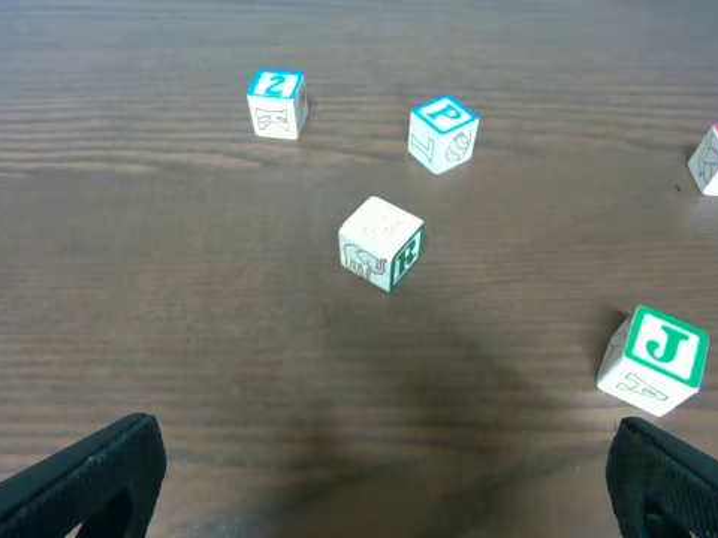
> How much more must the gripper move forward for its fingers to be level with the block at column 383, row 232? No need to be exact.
That'd be 6 inches.
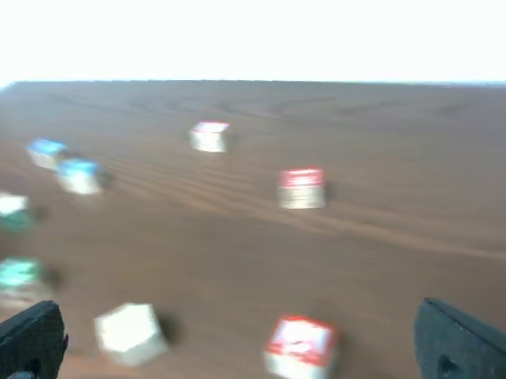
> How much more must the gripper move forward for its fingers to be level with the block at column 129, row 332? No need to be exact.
That'd be 5 inches.
